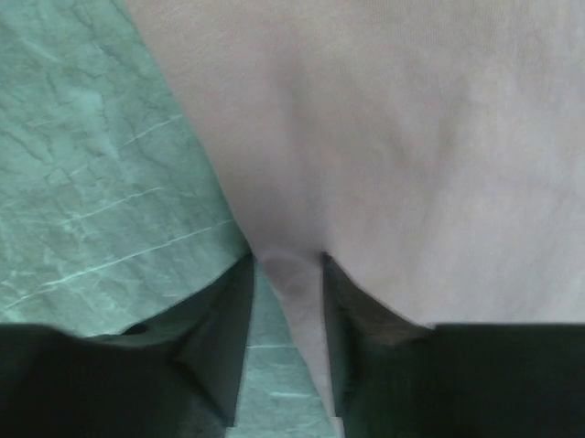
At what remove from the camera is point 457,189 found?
5.67 inches

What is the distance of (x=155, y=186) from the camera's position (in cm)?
12.2

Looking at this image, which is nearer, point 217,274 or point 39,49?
point 39,49

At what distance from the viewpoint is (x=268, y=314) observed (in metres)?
0.17

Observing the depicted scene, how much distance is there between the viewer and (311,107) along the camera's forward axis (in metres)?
0.12

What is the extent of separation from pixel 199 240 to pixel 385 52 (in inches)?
3.63

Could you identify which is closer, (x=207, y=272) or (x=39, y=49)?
(x=39, y=49)

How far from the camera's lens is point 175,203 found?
0.13 metres

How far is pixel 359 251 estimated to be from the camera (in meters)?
0.15

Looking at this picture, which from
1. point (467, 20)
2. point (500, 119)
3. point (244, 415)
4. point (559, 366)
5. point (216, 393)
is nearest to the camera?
point (559, 366)

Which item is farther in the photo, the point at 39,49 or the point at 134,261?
the point at 134,261

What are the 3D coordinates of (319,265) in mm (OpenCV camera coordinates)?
(12, 20, 155)

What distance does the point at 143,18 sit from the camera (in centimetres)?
9.5

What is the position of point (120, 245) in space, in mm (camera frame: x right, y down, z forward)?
(-64, 10, 134)

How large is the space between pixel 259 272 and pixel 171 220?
0.04m

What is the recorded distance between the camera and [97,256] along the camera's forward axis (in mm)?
136

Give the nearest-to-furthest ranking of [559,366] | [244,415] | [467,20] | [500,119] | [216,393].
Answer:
[559,366] → [216,393] → [467,20] → [500,119] → [244,415]

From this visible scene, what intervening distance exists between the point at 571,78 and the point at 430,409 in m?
0.14

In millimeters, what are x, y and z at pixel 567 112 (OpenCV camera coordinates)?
(103, -40, 131)

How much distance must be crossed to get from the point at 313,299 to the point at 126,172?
96 millimetres

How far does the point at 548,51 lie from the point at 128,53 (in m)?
0.13

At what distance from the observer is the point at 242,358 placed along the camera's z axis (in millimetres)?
116

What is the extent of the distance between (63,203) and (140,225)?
0.03 metres
